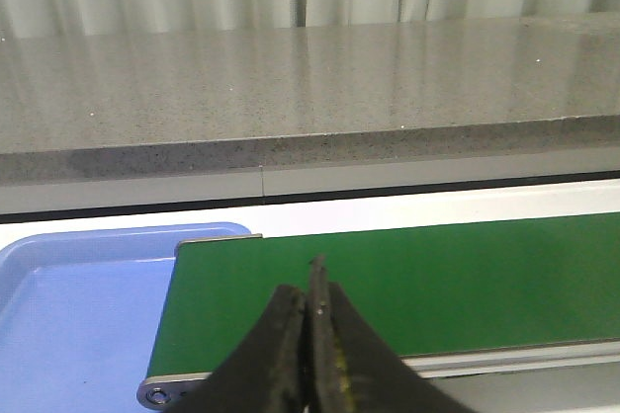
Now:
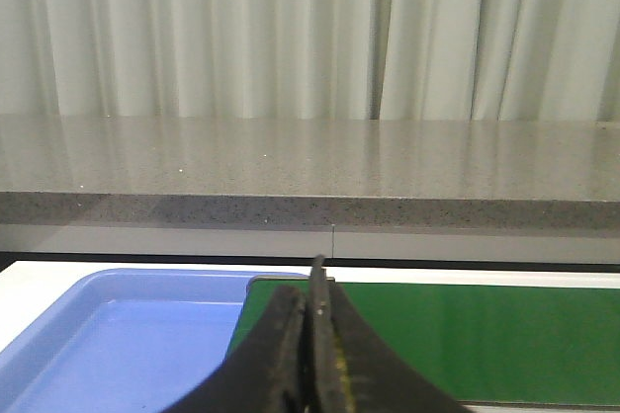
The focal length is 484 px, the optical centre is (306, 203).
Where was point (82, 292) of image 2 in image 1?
[3, 268]
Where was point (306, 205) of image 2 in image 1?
[230, 148]
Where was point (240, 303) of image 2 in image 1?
[170, 260]
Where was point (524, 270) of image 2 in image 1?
[445, 191]
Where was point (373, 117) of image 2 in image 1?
[299, 23]
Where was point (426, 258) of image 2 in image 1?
[354, 188]
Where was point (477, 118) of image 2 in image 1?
[405, 18]
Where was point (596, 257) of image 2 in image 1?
[510, 173]
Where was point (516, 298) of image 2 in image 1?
[432, 239]
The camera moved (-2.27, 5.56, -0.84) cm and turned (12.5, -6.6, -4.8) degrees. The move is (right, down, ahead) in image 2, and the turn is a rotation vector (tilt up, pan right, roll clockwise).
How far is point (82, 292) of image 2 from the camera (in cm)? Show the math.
Match in image 1: (3, 268)
Lens distortion: small
Corrected for the turn = (3, 268) rotated by (-12.5, 6.6, 4.8) degrees = (55, 349)
Shift in y = 349 - 292 = 57 px
Pixels from centre = 349 - 203 = 146 px
Depth = (focal length * move down - pixels from centre * move ahead) / shift = (484 * 5.56 - 146 * (-0.84)) / 57 = (2691.04 - (-122.64)) / 57 = 2813.68 / 57 = 49.4 cm
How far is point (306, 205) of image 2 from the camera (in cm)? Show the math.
Match in image 1: (230, 148)
Lens distortion: small
Corrected for the turn = (230, 148) rotated by (-12.5, 6.6, 4.8) degrees = (287, 250)
Shift in y = 250 - 205 = 45 px
Pixels from centre = 250 - 203 = 47 px
Depth = (focal length * move down - pixels from centre * move ahead) / shift = (484 * 5.56 - 47 * (-0.84)) / 45 = (2691.04 - (-39.48)) / 45 = 2730.52 / 45 = 60.7 cm
